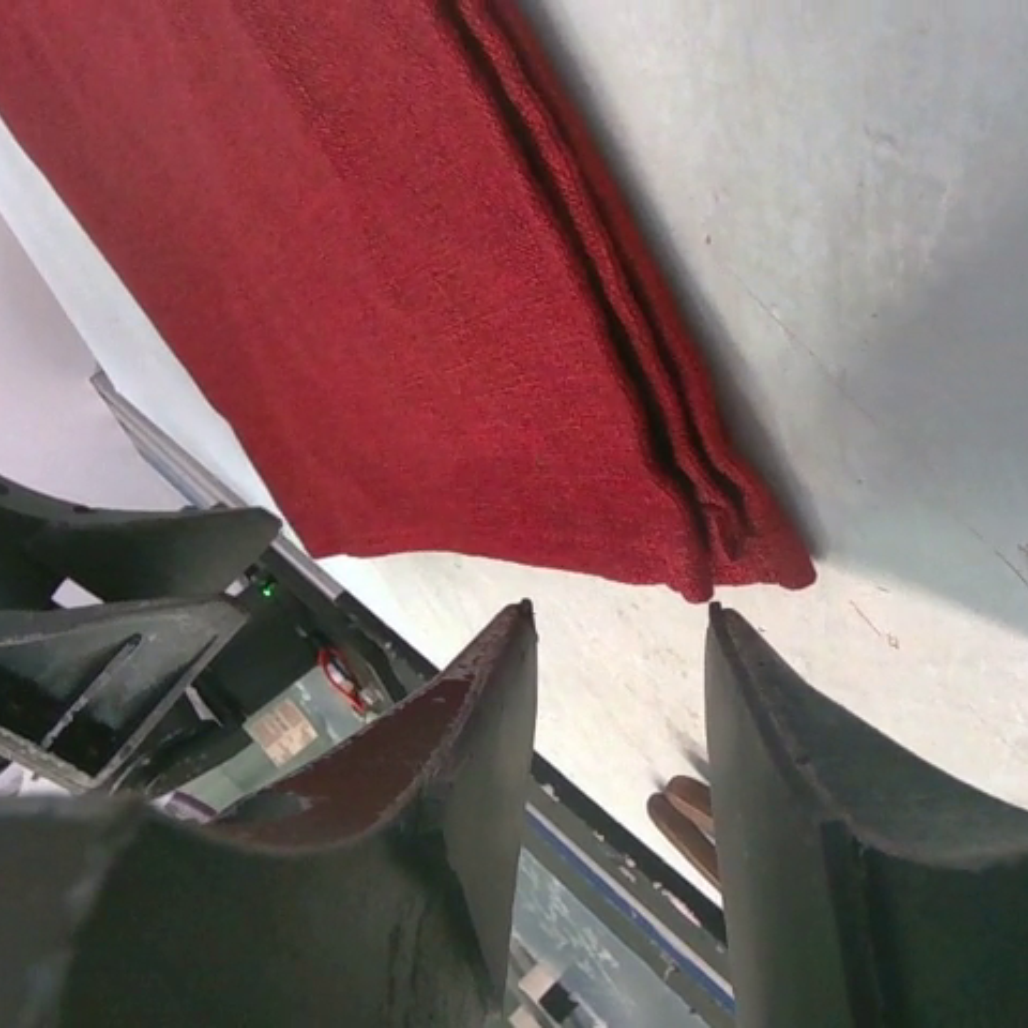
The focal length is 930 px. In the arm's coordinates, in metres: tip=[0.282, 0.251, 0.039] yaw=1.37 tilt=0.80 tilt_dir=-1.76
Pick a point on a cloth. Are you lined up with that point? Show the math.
Cloth: pixel (322, 161)
Where the gripper would land if lowered straight down: (709, 544)
Offset right in the picture ≈ -0.102 m
Offset up in the picture ≈ 0.029 m
Picture right, in the arm's axes = (cos(yaw), sin(yaw)) = (cos(1.37), sin(1.37)) = (0.199, 0.980)
Picture up, in the arm's axes = (-sin(yaw), cos(yaw)) = (-0.980, 0.199)
Move = offset right × picture right + offset up × picture up = -0.102 × (0.199, 0.980) + 0.029 × (-0.980, 0.199) = (-0.049, -0.094) m
Target = tip + move = (0.282, 0.251) + (-0.049, -0.094) = (0.233, 0.157) m
Length of the move = √((-0.049)² + (-0.094)²) = 0.106 m
Lined up (within 0.02 m)? 0.106 ≥ 0.02, so no
